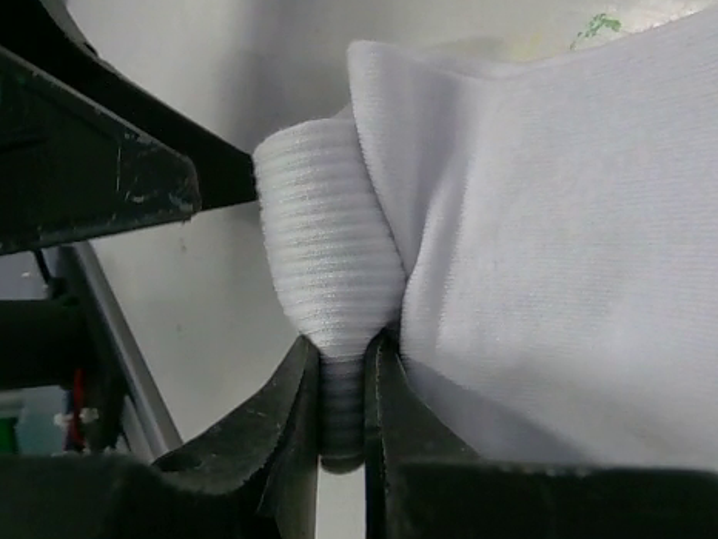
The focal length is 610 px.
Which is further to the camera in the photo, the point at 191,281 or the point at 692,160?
the point at 191,281

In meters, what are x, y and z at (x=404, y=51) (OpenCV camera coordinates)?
(0.010, -0.047, 0.132)

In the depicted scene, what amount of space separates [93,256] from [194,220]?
0.203 metres

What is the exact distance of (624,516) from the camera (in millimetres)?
31

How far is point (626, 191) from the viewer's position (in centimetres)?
10.7

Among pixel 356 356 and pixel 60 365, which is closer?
pixel 356 356

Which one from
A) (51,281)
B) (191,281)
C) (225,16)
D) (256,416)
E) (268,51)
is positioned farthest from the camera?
(51,281)

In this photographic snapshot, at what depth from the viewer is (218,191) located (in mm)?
202

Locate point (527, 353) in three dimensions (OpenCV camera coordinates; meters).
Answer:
(0.034, 0.017, 0.121)

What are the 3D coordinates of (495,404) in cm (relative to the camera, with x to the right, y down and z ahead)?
(2.9, 2.9, 12.8)

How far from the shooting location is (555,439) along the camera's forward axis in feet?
0.387

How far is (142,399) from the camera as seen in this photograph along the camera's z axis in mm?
341

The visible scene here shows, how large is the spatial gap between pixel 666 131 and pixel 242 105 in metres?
0.173

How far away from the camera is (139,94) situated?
20.0cm

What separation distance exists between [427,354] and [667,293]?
5.5 cm

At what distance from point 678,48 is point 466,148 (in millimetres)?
46

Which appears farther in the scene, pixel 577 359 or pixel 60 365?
pixel 60 365

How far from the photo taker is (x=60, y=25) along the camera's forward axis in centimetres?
20.1

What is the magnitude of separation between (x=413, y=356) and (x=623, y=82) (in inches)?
2.83

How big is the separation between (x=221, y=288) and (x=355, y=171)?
13.6 centimetres

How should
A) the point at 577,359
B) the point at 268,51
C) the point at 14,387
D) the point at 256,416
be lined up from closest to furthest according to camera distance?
1. the point at 256,416
2. the point at 577,359
3. the point at 268,51
4. the point at 14,387

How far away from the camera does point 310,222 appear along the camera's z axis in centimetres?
13.6

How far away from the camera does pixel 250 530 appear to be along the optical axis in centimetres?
4.7
